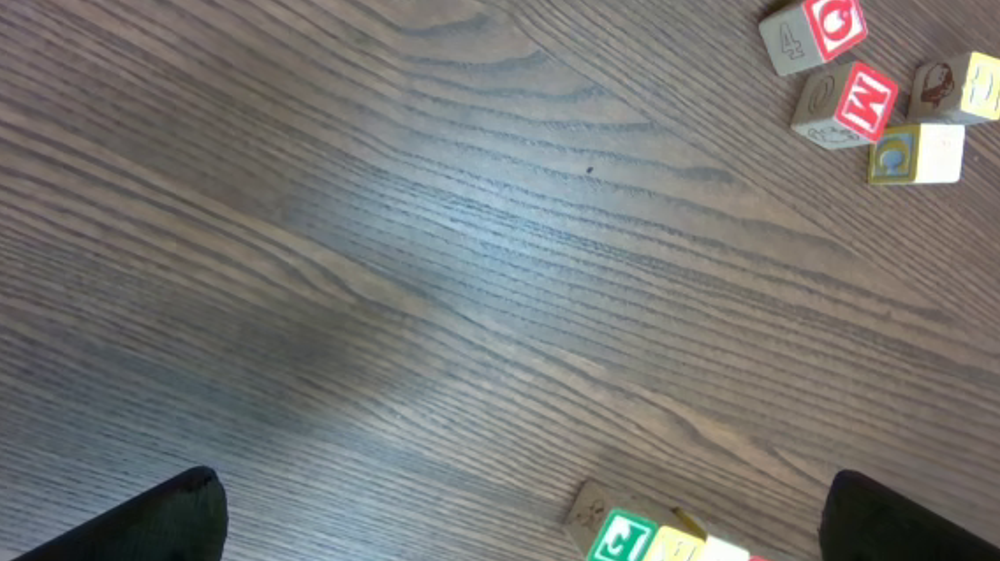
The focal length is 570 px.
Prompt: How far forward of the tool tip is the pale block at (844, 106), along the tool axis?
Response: 21.6 centimetres

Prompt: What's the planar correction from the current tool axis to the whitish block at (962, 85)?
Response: right: 23.2 centimetres, up: 4.4 centimetres

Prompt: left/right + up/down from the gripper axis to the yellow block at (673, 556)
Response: right: 7.8 centimetres, down: 16.5 centimetres

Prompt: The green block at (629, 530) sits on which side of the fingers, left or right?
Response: right

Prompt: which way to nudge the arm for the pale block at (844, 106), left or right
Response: right

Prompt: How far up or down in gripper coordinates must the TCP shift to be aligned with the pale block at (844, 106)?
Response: up: 3.6 centimetres

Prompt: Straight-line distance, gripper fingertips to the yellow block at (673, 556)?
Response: 22.2 centimetres

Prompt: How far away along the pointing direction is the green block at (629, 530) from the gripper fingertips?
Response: 12.5 centimetres

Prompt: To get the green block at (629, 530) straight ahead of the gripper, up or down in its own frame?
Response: down

